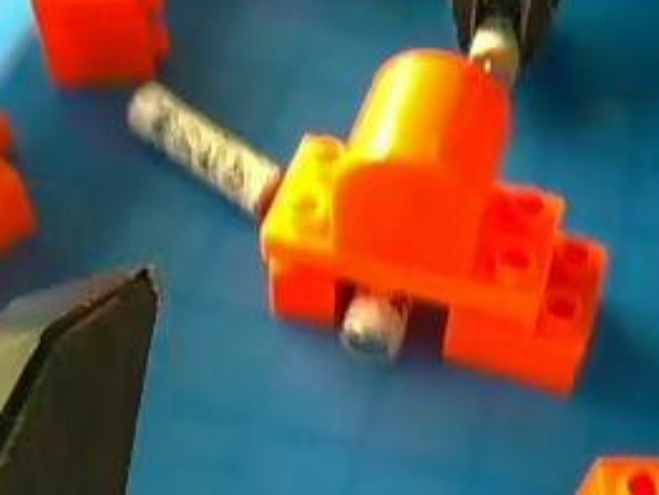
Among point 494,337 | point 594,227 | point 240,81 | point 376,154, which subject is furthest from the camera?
point 240,81

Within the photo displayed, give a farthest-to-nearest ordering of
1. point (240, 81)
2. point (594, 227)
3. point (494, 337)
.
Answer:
point (240, 81), point (594, 227), point (494, 337)

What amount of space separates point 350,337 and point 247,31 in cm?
10.9

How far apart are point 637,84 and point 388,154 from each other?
12.2 centimetres

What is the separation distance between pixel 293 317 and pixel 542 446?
0.207ft

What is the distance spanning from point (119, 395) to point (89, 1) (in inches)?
7.11

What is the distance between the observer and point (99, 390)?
8.5 centimetres

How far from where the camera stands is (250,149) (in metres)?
0.24

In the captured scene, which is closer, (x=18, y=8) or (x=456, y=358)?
(x=456, y=358)

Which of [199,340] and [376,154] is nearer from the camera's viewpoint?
[376,154]

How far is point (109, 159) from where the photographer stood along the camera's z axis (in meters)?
0.26

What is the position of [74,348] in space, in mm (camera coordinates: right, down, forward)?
(-20, 8, 80)

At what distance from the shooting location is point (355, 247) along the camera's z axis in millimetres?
203

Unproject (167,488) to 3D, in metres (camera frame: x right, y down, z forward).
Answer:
(-0.033, 0.050, 0.206)

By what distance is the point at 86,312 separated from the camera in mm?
85

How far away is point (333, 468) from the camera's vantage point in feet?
0.68

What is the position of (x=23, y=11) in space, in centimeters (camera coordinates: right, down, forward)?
(-8.4, -6.6, 28.2)

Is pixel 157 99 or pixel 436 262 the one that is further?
pixel 157 99

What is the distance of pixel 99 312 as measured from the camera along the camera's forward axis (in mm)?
86

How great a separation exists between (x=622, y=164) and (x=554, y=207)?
5.5 cm

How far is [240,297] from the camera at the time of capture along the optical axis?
0.765 feet

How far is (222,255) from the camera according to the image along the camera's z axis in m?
0.24
